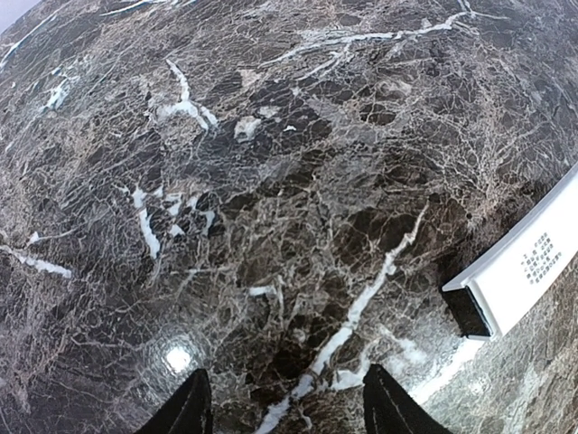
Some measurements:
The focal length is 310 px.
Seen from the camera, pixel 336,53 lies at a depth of 16.9 cm.
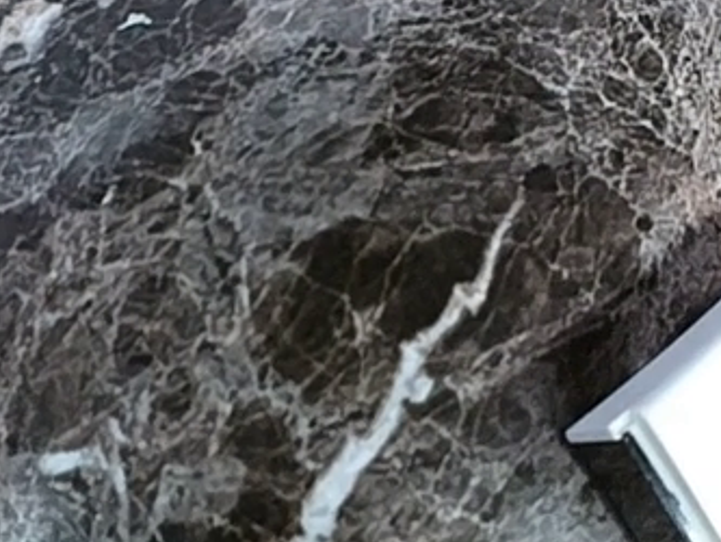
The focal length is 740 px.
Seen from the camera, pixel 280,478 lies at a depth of 11.3 cm.
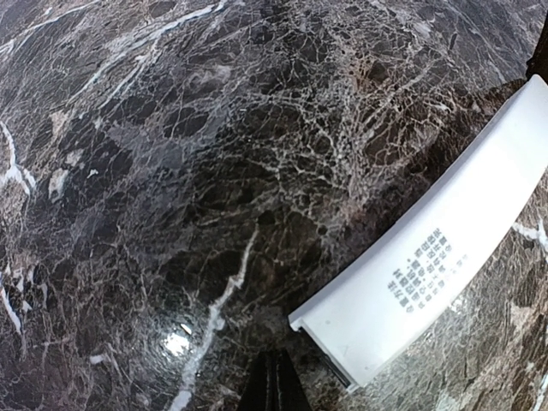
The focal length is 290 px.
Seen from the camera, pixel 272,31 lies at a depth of 12.5 cm.
